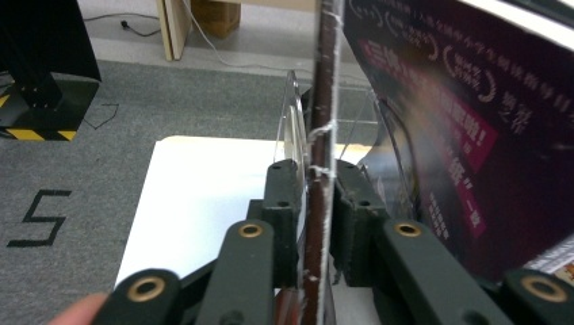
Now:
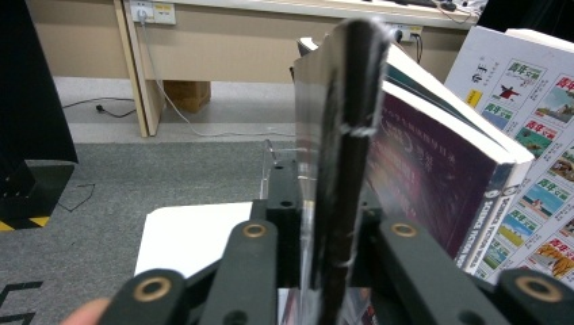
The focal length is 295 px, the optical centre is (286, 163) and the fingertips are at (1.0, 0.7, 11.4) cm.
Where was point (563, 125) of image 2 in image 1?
out of view
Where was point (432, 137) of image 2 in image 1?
[544, 80]
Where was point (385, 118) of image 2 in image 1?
[454, 50]
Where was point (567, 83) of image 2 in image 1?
out of view
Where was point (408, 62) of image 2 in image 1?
out of view
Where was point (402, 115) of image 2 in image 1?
[491, 44]
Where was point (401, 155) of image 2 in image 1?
[468, 104]
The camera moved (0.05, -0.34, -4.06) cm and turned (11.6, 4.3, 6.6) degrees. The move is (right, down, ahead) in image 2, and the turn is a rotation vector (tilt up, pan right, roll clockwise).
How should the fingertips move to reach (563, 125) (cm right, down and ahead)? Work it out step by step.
In image 1: out of view, so can't triangulate
Estimated depth ≈ 22.1 cm
Right of the camera ≈ 21.0 cm
Down from the camera ≈ -2.9 cm
Offset = (right, down, depth) - fingertips = (21.0, -2.9, 22.1) - (1.0, 0.7, 11.4) = (20.0, -3.6, 10.7) cm
Would closing now pinch that exact spot? no
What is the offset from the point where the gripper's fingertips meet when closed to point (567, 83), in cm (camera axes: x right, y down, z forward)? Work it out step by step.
In image 1: out of view, so can't triangulate
Estimated depth ≈ 21.3 cm
Right of the camera ≈ 20.5 cm
Down from the camera ≈ -5.8 cm
Offset = (right, down, depth) - fingertips = (20.5, -5.8, 21.3) - (1.0, 0.7, 11.4) = (19.5, -6.5, 9.9) cm
Would closing now pinch that exact spot? no
